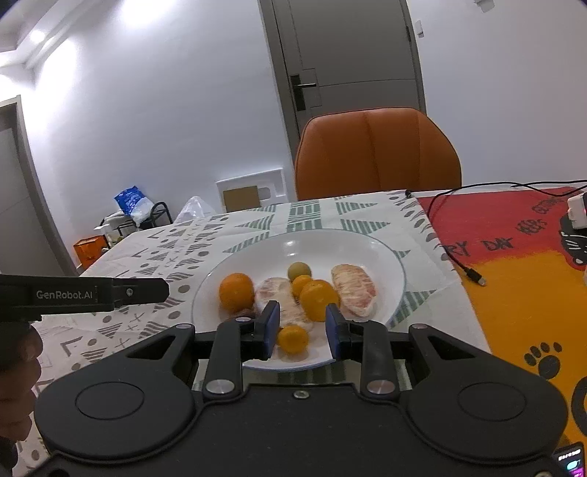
| farther from viewpoint the surface at (323, 43) vs the white plate at pixel (382, 253) | the surface at (323, 43) |
| depth to the surface at (264, 340) | 3.6 in |
| the surface at (506, 199) z-depth | 16.2 in |
| the surface at (275, 378) camera distance | 8.1 in |
| lens-to-surface at (277, 415) distance | 1.9 in |
